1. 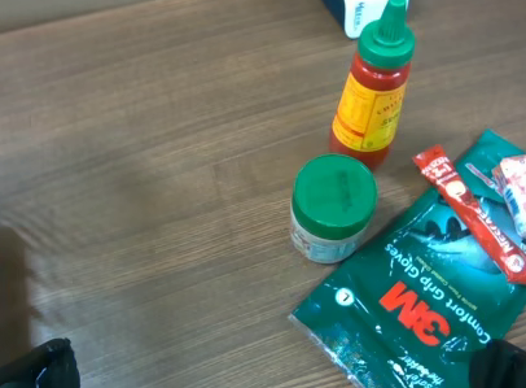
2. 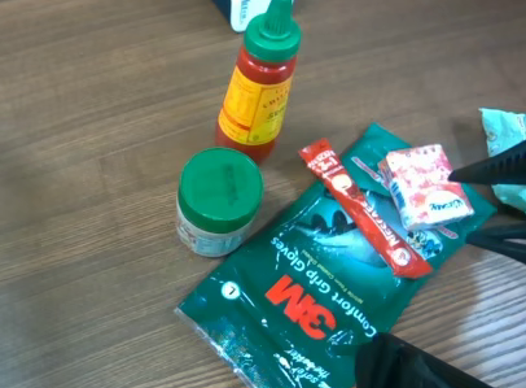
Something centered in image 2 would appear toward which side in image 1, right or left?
right
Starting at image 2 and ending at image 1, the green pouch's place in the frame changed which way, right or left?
right
